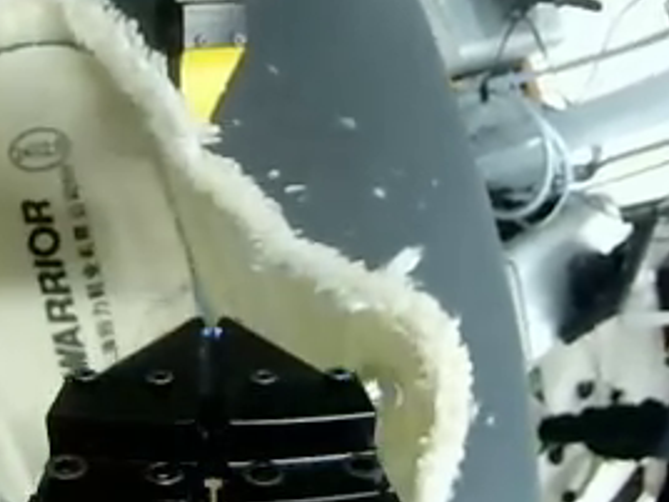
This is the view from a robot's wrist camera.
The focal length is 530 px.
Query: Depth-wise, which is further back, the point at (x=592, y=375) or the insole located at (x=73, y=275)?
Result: point at (x=592, y=375)
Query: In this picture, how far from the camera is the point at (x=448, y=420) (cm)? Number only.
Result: 9.8
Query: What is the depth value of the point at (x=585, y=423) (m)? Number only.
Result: 1.163
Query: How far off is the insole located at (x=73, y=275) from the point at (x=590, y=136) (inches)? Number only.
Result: 36.9
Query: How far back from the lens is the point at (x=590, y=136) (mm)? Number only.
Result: 871
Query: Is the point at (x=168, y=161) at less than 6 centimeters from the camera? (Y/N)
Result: N.
